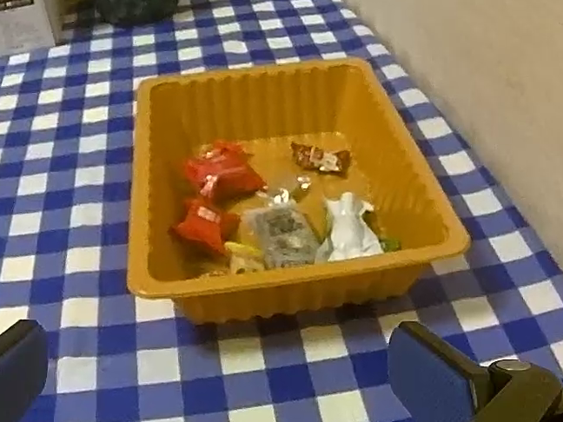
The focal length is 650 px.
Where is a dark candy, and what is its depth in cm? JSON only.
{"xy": [321, 159], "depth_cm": 56.2}
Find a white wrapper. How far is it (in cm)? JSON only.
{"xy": [351, 228], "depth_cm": 45.6}
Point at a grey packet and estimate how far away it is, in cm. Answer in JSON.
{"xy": [283, 235], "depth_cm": 47.0}
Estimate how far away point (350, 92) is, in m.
0.590
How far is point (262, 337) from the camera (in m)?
0.424
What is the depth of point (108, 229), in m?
0.528
